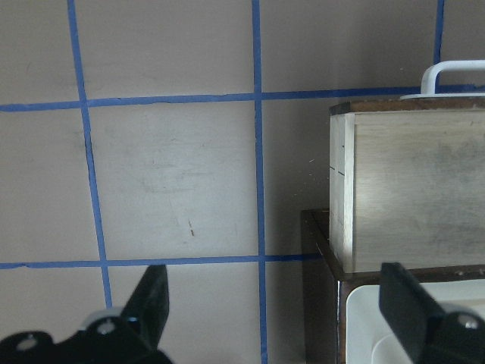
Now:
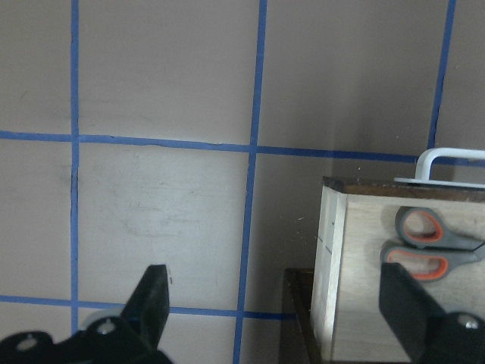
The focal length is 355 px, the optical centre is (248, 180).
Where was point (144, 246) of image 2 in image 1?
[163, 202]
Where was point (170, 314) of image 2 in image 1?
[195, 265]
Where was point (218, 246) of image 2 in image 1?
[234, 195]
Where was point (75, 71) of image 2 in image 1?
[76, 36]
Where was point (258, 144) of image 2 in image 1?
[263, 91]
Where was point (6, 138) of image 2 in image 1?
[18, 110]
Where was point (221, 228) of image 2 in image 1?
[235, 177]
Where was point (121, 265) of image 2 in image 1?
[143, 222]
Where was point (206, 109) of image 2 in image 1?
[208, 60]
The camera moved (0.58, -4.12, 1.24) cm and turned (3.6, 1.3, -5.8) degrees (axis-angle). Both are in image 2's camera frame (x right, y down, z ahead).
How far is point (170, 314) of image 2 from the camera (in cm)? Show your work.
Same point in image 1: (195, 265)
Lens distortion: small
Corrected for the turn = (195, 265) rotated by (-3.6, -1.3, 5.8) degrees = (176, 283)
Shift in y = 283 − 314 = -31 px
Pixels from centre = 283 − 180 = 103 px
Depth = (focal length × move down − pixels from centre × move ahead) / shift = (355 × (-4.12) − 103 × 1.24) / (-31) = (-1462.6 − 127.72) / (-31) = -1590.32 / (-31) = 51.3 cm
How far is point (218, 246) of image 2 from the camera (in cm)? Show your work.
Same point in image 1: (234, 195)
Lens distortion: small
Corrected for the turn = (234, 195) rotated by (-3.6, -1.3, 5.8) degrees = (223, 216)
Shift in y = 216 − 246 = -30 px
Pixels from centre = 216 − 180 = 36 px
Depth = (focal length × move down − pixels from centre × move ahead) / shift = (355 × (-4.12) − 36 × 1.24) / (-30) = (-1462.6 − 44.64) / (-30) = -1507.24 / (-30) = 50.2 cm
